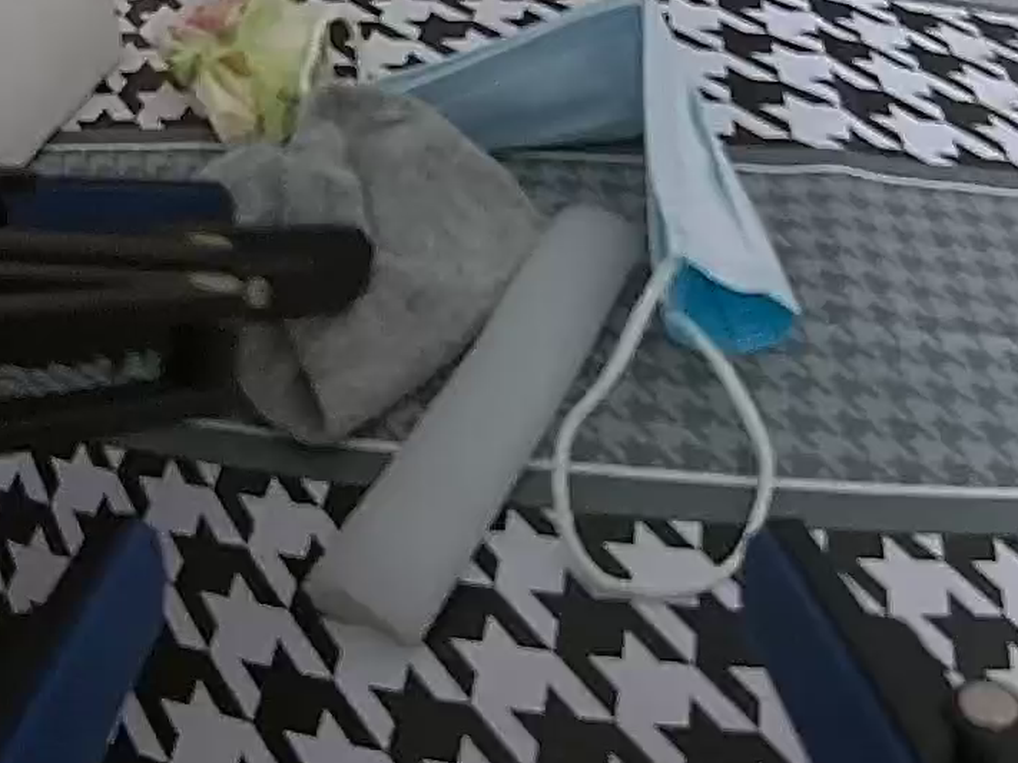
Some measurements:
Would the blue face mask need a longer hook than the grey foam roll to pull it in to the camera?
[A] no
[B] yes
B
If someone meant to list the blue face mask and the grey foam roll from left to right but mistakenly went right to left, which would they name first, the blue face mask or the grey foam roll?
[A] the grey foam roll
[B] the blue face mask
B
If my eyes are on the grey foam roll and I'm where the camera is, should I glance right or left to spot the blue face mask?
[A] right
[B] left
A
